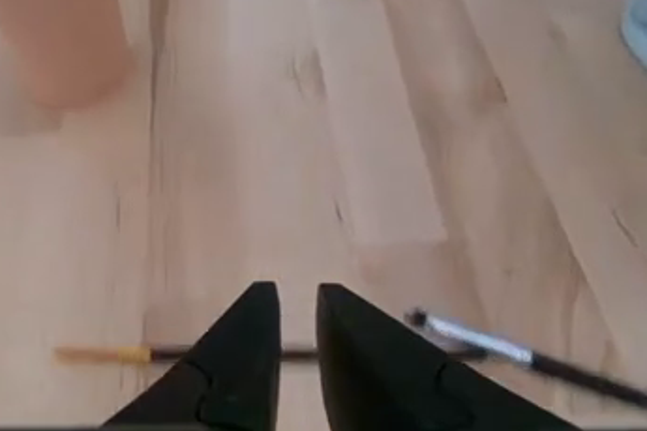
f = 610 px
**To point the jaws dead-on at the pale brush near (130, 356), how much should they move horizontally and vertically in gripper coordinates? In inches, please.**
left by 2.2 in, down by 3.2 in

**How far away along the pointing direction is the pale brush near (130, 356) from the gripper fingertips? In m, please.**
0.111 m

